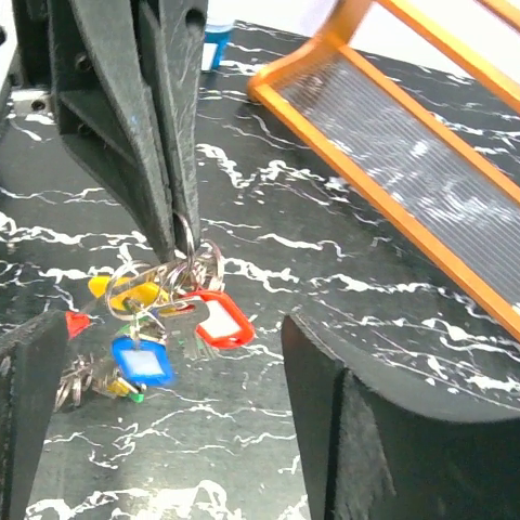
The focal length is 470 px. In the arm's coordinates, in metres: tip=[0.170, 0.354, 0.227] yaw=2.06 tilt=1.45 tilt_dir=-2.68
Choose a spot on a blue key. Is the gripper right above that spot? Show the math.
Blue key: at (143, 362)
Going straight down, the gripper lands at: (149, 369)
Gap right in the image ≈ -0.004 m
Gap up in the image ≈ 0.002 m
Image right, in the arm's axes = (cos(yaw), sin(yaw)) = (cos(2.06), sin(2.06)) = (-0.470, 0.883)
Image up, in the arm's axes = (-sin(yaw), cos(yaw)) = (-0.883, -0.470)
Move = gap right * image right + gap up * image up = -0.004 * (-0.470, 0.883) + 0.002 * (-0.883, -0.470) = (0.000, -0.004) m
New position = tip + move = (0.170, 0.354) + (0.000, -0.004) = (0.170, 0.350) m
Length of the move = sqrt(0.000^2 + (-0.004)^2) = 0.004 m
Lined up (within 0.02 m)? 0.004 < 0.02, so yes
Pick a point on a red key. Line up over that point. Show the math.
Red key: at (225, 330)
Going straight down, the gripper lands at: (149, 369)
Gap right in the image ≈ 0.023 m
Gap up in the image ≈ 0.008 m
Image right, in the arm's axes = (cos(yaw), sin(yaw)) = (cos(2.06), sin(2.06)) = (-0.470, 0.883)
Image up, in the arm's axes = (-sin(yaw), cos(yaw)) = (-0.883, -0.470)
Move = gap right * image right + gap up * image up = 0.023 * (-0.470, 0.883) + 0.008 * (-0.883, -0.470) = (-0.018, 0.017) m
New position = tip + move = (0.170, 0.354) + (-0.018, 0.017) = (0.152, 0.371) m
Length of the move = sqrt((-0.018)^2 + 0.017^2) = 0.025 m
Already lined up (within 0.02 m)? 0.025 >= 0.02, so no
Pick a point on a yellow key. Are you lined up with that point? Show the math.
Yellow key: at (146, 291)
Going straight down, the gripper lands at: (149, 369)
Gap right in the image ≈ -0.007 m
Gap up in the image ≈ 0.019 m
Image right, in the arm's axes = (cos(yaw), sin(yaw)) = (cos(2.06), sin(2.06)) = (-0.470, 0.883)
Image up, in the arm's axes = (-sin(yaw), cos(yaw)) = (-0.883, -0.470)
Move = gap right * image right + gap up * image up = -0.007 * (-0.470, 0.883) + 0.019 * (-0.883, -0.470) = (-0.013, -0.015) m
New position = tip + move = (0.170, 0.354) + (-0.013, -0.015) = (0.157, 0.339) m
Length of the move = sqrt((-0.013)^2 + (-0.015)^2) = 0.01985 m
Lined up (within 0.02 m)? 0.01985 < 0.02, so yes
